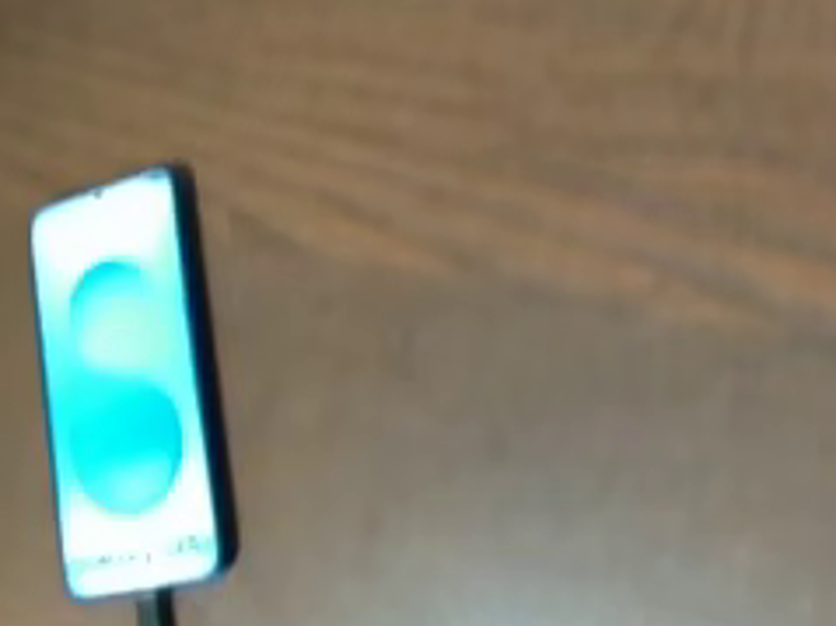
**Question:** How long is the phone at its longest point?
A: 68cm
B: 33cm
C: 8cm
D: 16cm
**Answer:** D

